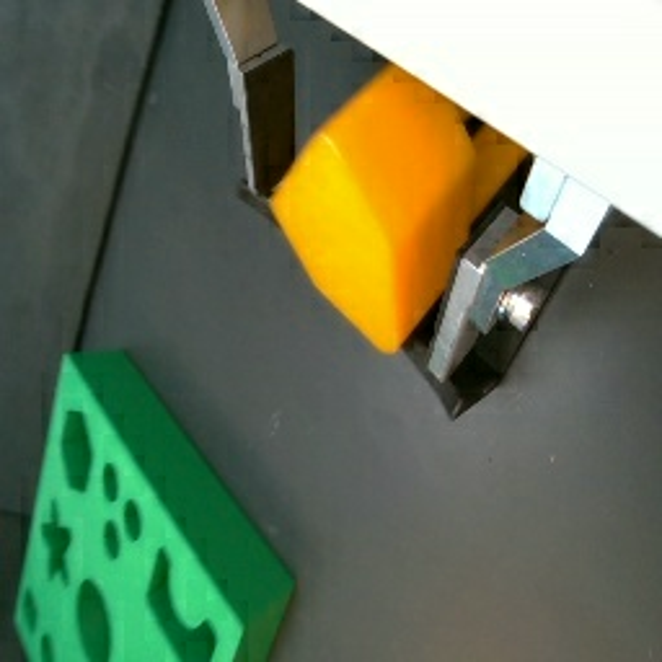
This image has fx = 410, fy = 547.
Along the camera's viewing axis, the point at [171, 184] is 328 mm out.
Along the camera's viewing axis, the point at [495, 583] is 197 mm out.
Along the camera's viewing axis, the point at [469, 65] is 71 mm out.
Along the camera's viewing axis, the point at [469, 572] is 204 mm out.
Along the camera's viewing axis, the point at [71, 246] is 375 mm out.
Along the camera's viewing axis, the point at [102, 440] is 299 mm out.
